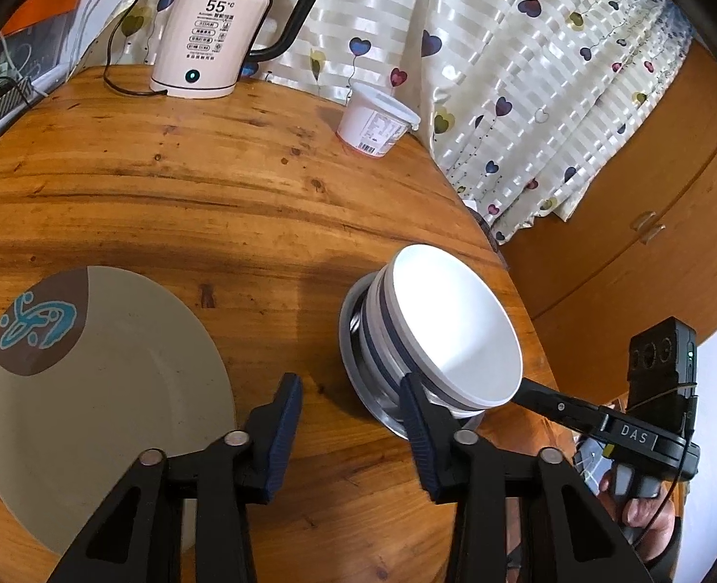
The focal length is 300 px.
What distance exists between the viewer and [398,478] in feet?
0.553

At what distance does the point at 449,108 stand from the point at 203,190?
66.0 centimetres

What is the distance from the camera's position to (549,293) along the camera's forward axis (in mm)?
899

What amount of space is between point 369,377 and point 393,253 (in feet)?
0.581

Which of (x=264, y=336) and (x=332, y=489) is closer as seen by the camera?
(x=332, y=489)

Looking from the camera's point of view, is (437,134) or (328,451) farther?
(437,134)

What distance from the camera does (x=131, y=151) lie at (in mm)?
203

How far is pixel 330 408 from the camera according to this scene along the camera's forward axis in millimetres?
177

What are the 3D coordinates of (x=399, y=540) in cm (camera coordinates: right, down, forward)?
(2.9, 16.0, 14.0)

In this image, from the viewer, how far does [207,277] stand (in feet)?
0.599

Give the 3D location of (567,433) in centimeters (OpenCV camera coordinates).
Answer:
(29.4, 19.2, 30.0)

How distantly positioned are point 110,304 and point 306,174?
0.252 metres

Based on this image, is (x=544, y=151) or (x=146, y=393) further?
(x=544, y=151)

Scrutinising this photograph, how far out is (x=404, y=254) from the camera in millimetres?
169

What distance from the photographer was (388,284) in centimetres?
14.9

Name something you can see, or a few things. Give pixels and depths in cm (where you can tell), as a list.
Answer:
- pale kettle (210, 41)
- big tan plate (109, 406): 9.3 cm
- steel dish (373, 406): 14.7 cm
- round wooden counter (205, 175): 23.4 cm
- wooden cupboard (638, 223)
- curtain (541, 79)

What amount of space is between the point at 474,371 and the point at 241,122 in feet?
1.246

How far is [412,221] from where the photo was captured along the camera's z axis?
1.196 ft
